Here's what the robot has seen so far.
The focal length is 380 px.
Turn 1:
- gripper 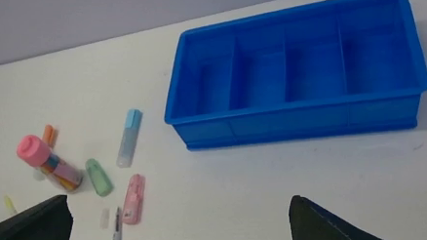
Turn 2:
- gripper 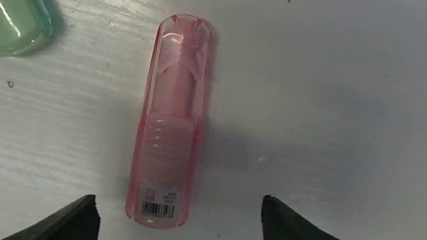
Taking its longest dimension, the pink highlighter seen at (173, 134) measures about 0.085 meters.
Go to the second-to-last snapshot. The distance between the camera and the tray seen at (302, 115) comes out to 0.516 meters.
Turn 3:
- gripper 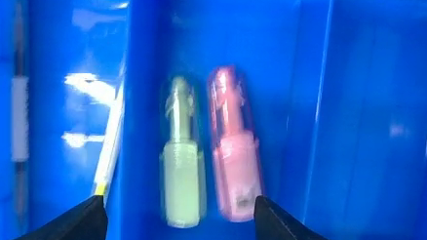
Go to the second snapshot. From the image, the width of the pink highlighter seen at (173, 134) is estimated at 0.025 meters.
